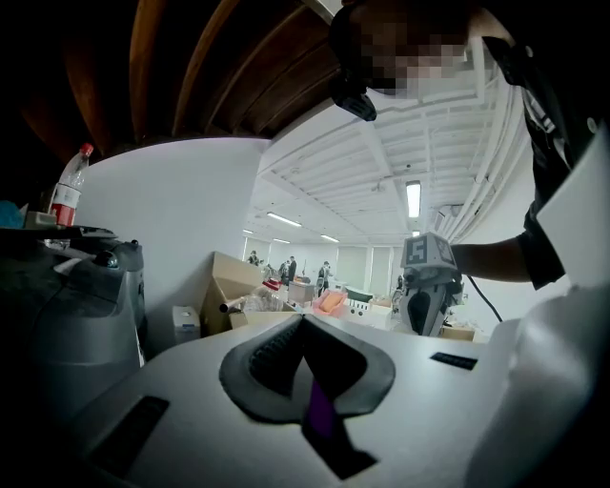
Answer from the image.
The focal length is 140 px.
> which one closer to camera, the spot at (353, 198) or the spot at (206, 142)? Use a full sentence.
Of the spot at (206, 142) and the spot at (353, 198), the one nearer the lens is the spot at (206, 142).
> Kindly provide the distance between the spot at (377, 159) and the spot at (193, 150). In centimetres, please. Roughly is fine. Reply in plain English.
Straight-line distance, the spot at (377, 159) to the spot at (193, 150): 185 centimetres.
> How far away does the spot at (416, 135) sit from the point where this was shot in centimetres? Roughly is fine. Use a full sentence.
The spot at (416, 135) sits 109 centimetres from the camera.
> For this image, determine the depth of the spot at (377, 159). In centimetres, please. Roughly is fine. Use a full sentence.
The z-distance from the camera to the spot at (377, 159) is 138 centimetres.
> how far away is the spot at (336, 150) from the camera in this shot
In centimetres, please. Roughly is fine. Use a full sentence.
Looking through the camera, the spot at (336, 150) is about 162 centimetres away.
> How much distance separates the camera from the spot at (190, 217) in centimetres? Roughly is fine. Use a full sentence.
Along the camera's viewing axis, the spot at (190, 217) is 101 centimetres out.
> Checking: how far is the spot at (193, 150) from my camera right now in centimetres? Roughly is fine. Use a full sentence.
The spot at (193, 150) appears at a camera distance of 93 centimetres.
